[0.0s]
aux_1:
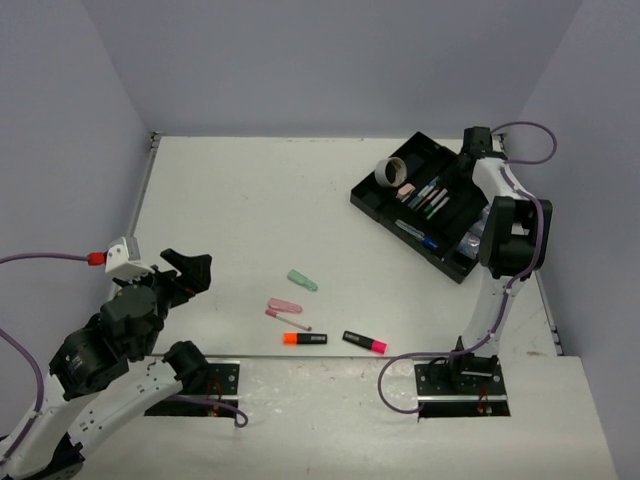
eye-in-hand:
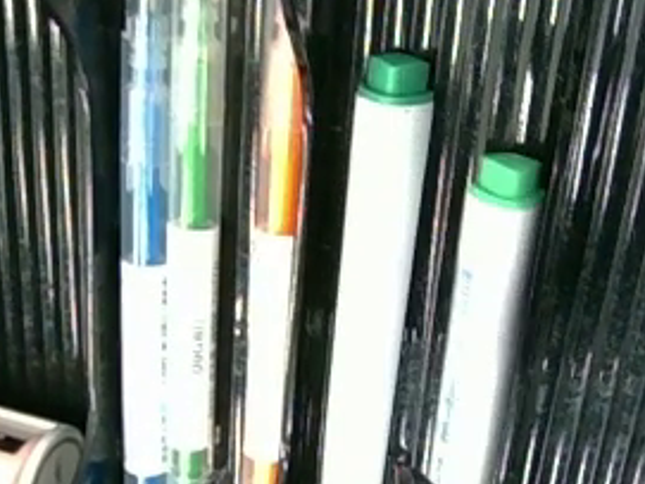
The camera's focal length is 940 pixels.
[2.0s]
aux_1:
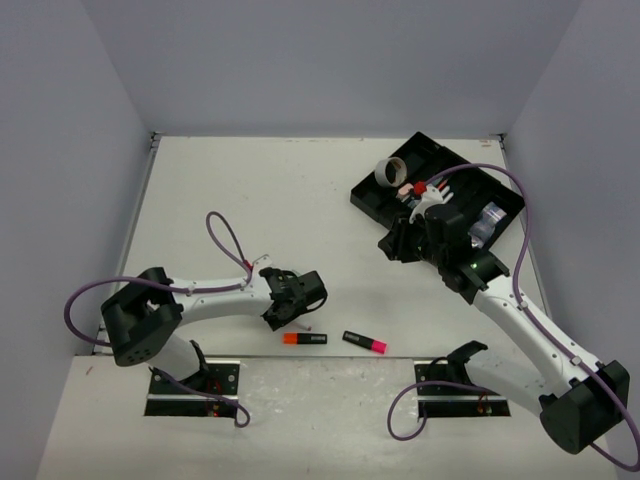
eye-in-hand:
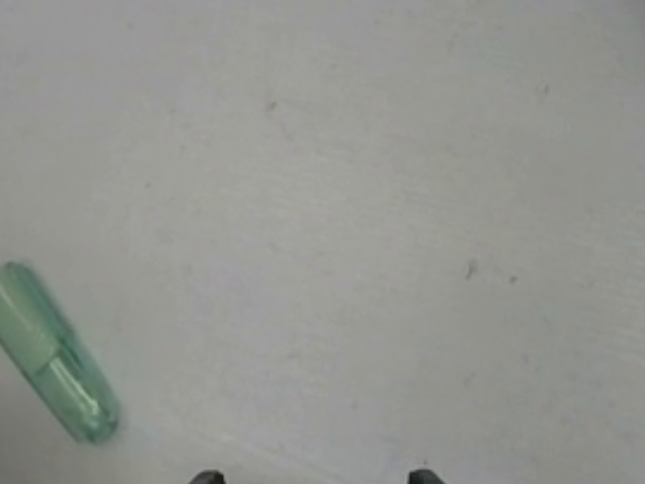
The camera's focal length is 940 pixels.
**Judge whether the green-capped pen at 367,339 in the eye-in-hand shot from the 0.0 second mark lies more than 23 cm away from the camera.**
no

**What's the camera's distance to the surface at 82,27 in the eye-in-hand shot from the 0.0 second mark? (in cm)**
17.3 cm

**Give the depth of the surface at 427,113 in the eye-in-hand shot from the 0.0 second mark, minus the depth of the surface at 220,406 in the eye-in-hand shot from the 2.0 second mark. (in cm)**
-18.8 cm

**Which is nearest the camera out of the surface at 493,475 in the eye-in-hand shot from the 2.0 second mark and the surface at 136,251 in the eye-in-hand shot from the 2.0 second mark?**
the surface at 493,475 in the eye-in-hand shot from the 2.0 second mark

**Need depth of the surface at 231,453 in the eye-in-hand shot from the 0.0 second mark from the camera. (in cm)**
19.2 cm

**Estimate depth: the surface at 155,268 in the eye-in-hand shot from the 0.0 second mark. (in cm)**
18.3 cm

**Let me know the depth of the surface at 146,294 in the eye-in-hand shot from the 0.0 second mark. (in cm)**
18.5 cm

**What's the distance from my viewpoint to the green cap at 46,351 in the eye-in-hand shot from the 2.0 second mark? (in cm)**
37.1 cm

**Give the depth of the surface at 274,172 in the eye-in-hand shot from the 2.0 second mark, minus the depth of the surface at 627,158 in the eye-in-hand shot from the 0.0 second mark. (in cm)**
20.2 cm

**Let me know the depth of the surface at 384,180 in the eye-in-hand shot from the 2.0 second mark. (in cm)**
34.0 cm

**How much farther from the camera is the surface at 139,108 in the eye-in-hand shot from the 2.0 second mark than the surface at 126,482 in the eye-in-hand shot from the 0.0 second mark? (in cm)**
18.5 cm

